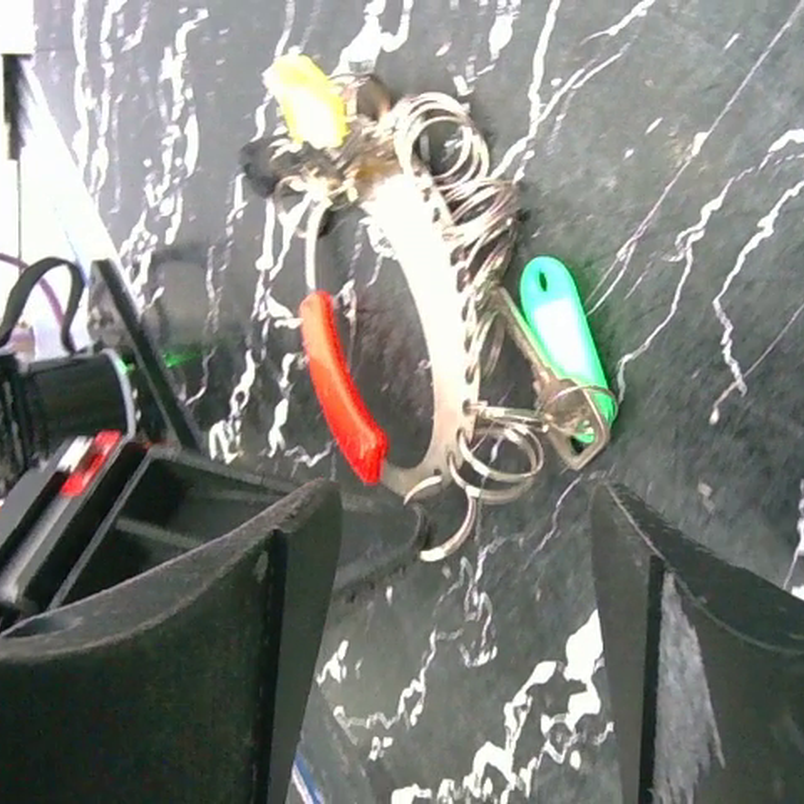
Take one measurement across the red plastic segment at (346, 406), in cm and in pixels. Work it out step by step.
True span ≈ 7.3 cm
Edges: (304, 299), (377, 481)
Span in the image = √((377 − 304)² + (481 − 299)²) = 196 px
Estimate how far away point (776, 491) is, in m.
0.15
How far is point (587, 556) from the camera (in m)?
0.20
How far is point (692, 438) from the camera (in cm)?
16.7
